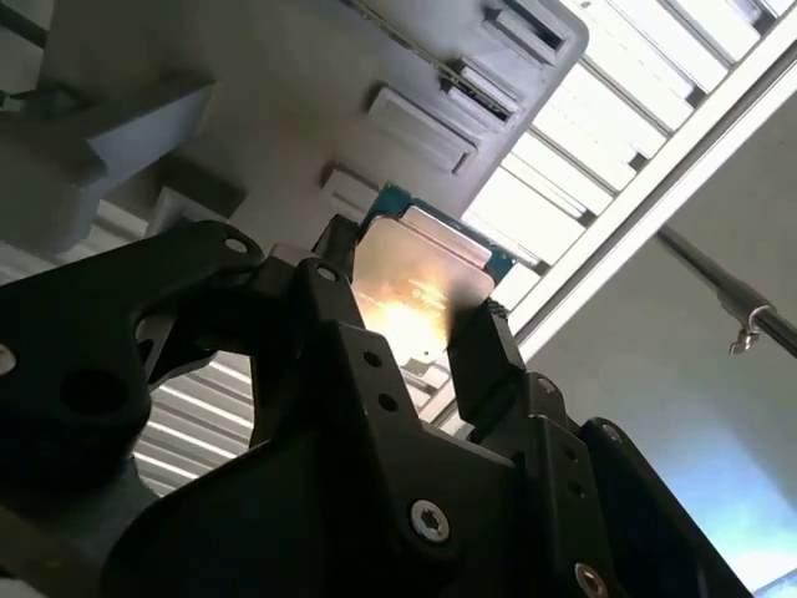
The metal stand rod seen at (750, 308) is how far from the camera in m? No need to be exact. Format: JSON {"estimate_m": 0.43}
